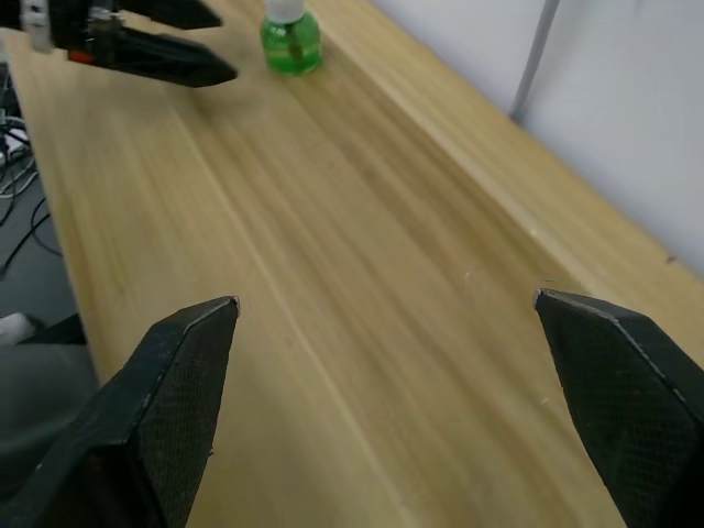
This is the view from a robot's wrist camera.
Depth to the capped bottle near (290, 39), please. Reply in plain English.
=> 330 mm or so.
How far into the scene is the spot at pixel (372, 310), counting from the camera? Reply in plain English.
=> 229 mm from the camera.
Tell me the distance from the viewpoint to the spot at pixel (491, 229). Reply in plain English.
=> 255 mm, roughly.
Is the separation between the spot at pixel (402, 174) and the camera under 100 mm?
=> no
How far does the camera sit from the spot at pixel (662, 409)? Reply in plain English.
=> 63 mm or so.
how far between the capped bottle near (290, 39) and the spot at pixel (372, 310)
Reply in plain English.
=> About 229 mm, straight-line.
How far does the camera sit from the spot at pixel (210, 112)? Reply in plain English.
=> The spot at pixel (210, 112) sits about 322 mm away.
